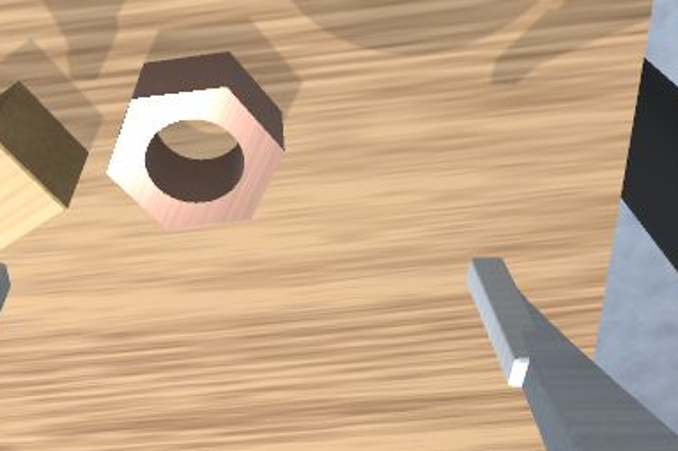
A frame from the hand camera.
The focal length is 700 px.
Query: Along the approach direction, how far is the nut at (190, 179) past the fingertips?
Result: 4.2 cm
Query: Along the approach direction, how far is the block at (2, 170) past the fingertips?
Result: 2.6 cm
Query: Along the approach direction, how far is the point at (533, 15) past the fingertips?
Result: 5.0 cm
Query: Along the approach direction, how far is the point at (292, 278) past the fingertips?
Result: 5.2 cm
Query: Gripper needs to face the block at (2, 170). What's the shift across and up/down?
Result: 5.6 cm to the left and 0.9 cm up
